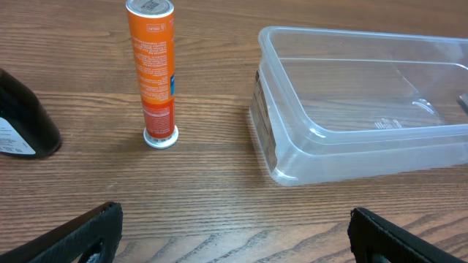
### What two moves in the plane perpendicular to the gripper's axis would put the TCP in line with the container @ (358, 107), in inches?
6.8 in to the right; 1.6 in down.

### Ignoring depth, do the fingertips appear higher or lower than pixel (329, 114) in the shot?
Lower.

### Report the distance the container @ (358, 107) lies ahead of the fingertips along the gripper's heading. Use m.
About 0.242 m.

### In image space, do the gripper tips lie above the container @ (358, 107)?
No.

